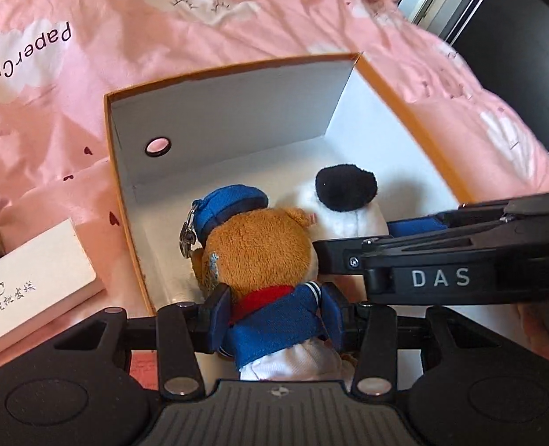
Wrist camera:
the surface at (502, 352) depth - 0.063 metres
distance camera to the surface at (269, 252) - 0.154 metres
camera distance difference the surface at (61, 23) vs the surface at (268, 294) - 0.138 metres
